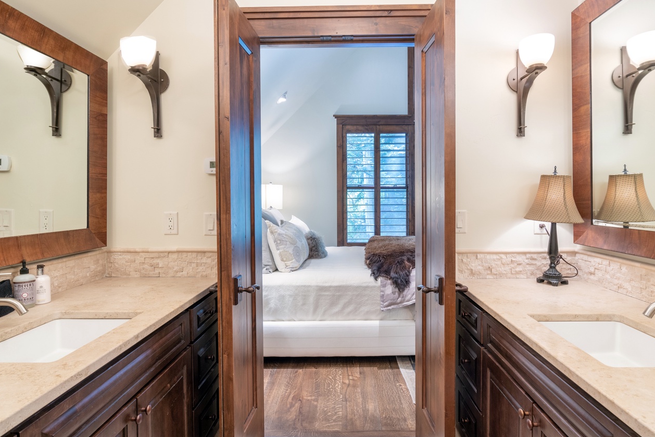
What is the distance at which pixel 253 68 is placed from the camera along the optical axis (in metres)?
1.65

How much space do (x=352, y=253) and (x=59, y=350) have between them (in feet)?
8.90

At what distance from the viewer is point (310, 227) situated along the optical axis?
5.73 meters

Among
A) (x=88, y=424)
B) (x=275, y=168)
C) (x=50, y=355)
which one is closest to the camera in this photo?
(x=88, y=424)

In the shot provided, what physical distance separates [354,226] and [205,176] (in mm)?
3858

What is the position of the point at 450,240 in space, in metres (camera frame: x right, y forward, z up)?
(0.47, 1.35, -0.08)

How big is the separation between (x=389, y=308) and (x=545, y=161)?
1441 mm

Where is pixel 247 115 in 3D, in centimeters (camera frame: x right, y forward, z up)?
(-35, 159, 46)

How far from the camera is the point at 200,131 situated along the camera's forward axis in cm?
198

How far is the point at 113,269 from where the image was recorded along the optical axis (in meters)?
2.05

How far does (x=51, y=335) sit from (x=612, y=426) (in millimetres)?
1718

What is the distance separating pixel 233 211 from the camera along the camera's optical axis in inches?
55.1

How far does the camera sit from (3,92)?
1409 millimetres

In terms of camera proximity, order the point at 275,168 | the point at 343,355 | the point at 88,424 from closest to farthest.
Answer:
1. the point at 88,424
2. the point at 343,355
3. the point at 275,168

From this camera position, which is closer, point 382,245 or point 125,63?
point 125,63

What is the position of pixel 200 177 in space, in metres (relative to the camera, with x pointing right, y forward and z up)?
(-0.69, 2.01, 0.23)

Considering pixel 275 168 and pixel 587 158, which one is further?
pixel 275 168

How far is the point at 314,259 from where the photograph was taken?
3452 mm

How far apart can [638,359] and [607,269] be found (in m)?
0.61

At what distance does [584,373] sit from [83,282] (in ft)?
6.82

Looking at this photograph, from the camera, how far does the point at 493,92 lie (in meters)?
1.88

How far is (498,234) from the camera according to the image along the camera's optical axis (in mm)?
1949

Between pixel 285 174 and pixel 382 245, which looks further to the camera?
pixel 285 174
